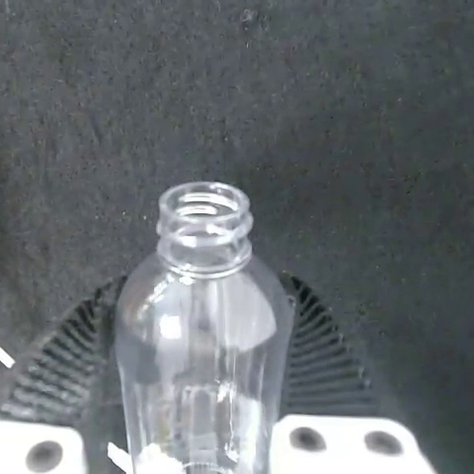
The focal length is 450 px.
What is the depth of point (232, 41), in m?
0.175
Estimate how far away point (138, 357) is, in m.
0.107
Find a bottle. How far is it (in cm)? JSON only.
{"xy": [203, 321], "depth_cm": 10.4}
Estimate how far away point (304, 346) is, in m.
0.099
